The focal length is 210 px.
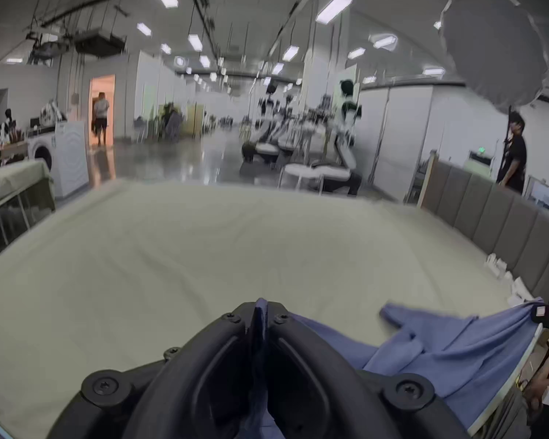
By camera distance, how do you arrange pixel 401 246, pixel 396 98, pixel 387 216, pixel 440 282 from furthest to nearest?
1. pixel 396 98
2. pixel 387 216
3. pixel 401 246
4. pixel 440 282

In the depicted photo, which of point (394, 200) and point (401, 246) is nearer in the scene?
point (401, 246)

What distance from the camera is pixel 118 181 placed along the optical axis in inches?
34.49

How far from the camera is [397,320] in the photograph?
354 mm

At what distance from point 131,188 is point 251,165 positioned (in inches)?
124.79

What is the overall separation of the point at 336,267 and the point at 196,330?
1.221 ft

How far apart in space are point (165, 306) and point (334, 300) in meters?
0.339

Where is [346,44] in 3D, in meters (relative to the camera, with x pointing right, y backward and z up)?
(2.266, -4.552, 5.241)

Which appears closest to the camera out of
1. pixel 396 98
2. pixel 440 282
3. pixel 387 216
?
pixel 440 282

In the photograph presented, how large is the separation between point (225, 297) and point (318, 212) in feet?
1.915

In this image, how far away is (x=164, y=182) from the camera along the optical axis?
37.08 inches

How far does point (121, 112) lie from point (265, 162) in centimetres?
552.2

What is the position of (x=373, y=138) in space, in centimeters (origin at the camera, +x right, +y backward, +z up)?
(183.1, -339.1, 146.8)

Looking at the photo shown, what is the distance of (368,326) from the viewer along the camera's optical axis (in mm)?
354

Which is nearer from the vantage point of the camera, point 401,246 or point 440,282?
point 440,282

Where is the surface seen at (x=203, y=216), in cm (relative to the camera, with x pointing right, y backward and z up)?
(-23.9, -67.0, 0.9)

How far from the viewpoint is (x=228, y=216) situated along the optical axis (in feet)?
2.292

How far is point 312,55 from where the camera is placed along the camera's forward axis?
4771mm

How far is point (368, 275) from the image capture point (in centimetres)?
50.9

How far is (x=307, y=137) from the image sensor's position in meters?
4.093

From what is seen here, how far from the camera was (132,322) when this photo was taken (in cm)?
27.6

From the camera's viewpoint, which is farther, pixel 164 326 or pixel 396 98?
pixel 396 98

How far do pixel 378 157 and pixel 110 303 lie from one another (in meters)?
3.879
